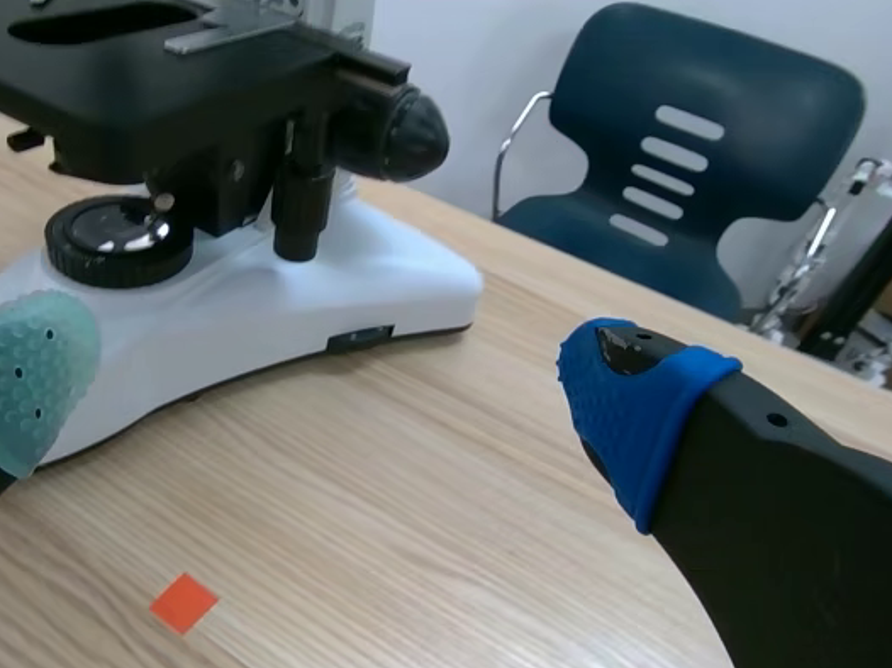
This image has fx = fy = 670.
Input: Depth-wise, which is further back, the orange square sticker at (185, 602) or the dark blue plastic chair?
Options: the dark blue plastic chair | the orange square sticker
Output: the dark blue plastic chair
